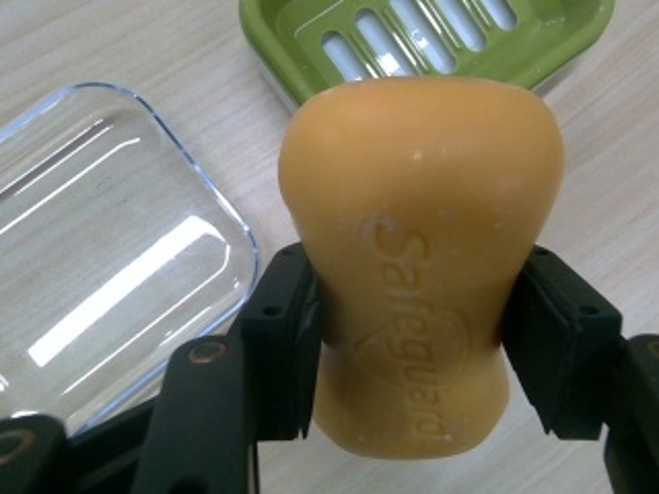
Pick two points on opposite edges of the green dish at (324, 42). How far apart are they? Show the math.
Real size: about 12.1 cm
Opposite edges: (258, 53), (577, 53)
Apparent size = 577 - 258 = 319 px
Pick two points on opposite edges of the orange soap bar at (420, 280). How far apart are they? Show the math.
Real size: about 7.5 cm
Opposite edges: (420, 79), (420, 457)
Apparent size = 457 - 79 = 378 px
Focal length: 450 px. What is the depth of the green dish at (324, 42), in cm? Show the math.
Depth = focal length * real size / apparent size = 450 * 12.1 / 319 = 17.1 cm
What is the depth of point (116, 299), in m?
0.182
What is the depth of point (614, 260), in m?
0.213
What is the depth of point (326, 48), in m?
0.186
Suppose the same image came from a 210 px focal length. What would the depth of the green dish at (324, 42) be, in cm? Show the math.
Depth = focal length * real size / apparent size = 210 * 12.1 / 319 = 8.0 cm
